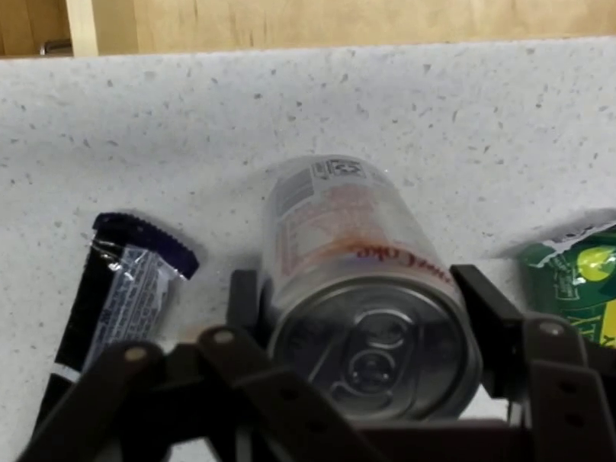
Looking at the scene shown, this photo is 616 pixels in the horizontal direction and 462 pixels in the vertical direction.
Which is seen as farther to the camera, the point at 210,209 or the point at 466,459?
the point at 210,209

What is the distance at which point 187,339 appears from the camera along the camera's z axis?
0.258 metres

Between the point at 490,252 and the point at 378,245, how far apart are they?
0.127 m

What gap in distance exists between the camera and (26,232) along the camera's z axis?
0.233 metres

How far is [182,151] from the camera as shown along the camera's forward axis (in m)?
0.227

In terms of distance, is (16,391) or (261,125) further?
(16,391)

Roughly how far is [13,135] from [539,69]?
21.0cm

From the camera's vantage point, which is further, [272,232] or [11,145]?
[11,145]

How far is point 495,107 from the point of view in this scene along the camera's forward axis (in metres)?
0.232

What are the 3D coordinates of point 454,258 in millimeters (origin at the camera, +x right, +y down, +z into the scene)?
(64, 12, 256)

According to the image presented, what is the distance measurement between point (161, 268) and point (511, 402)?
0.143 m

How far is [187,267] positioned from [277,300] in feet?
0.328

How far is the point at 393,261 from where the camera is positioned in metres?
0.140

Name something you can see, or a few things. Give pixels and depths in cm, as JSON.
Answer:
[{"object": "upright silver Coke can", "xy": [365, 294], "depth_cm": 13.6}]

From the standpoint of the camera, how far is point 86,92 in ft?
0.705

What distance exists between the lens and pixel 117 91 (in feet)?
0.708

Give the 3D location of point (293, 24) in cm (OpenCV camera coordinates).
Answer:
(-1.0, -13.0, 35.6)

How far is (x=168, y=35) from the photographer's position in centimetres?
35.6
